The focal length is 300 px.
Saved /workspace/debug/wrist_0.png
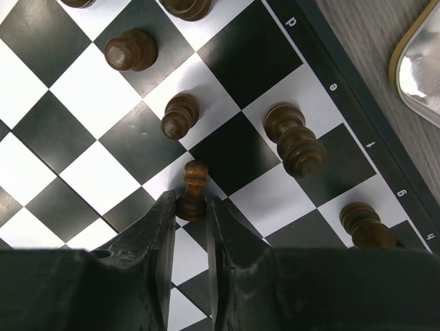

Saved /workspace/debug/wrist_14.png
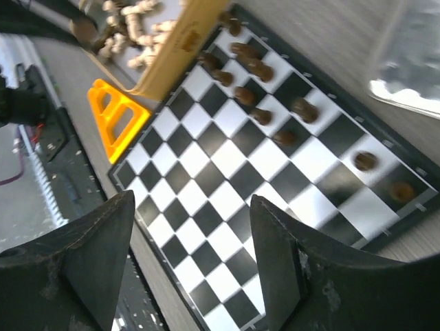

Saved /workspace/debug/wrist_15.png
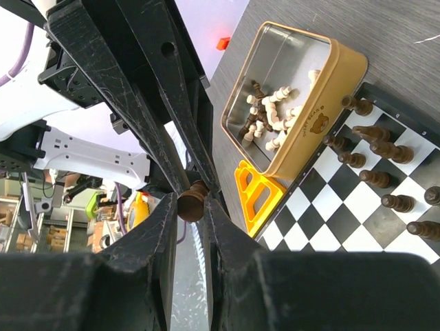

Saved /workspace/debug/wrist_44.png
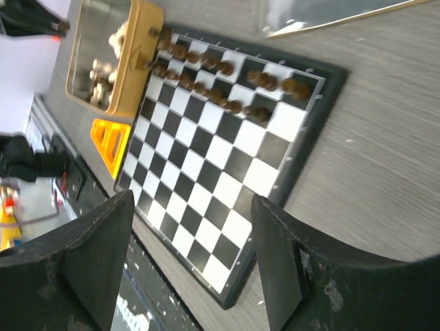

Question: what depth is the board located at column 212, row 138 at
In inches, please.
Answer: About 14.3 inches

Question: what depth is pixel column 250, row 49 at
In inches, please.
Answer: About 13.1 inches

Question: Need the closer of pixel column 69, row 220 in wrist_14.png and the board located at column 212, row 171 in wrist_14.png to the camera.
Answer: The board located at column 212, row 171 in wrist_14.png

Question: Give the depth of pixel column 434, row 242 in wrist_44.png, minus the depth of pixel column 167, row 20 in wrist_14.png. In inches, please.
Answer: -5.6 inches

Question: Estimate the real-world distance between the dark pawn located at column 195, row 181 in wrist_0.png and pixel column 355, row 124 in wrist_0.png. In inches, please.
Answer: About 3.0 inches

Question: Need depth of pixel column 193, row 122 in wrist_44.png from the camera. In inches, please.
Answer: About 15.1 inches

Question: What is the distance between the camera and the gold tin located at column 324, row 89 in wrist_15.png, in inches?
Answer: About 13.8 inches

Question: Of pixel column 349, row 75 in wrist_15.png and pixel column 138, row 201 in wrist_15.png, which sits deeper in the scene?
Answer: Pixel column 138, row 201 in wrist_15.png

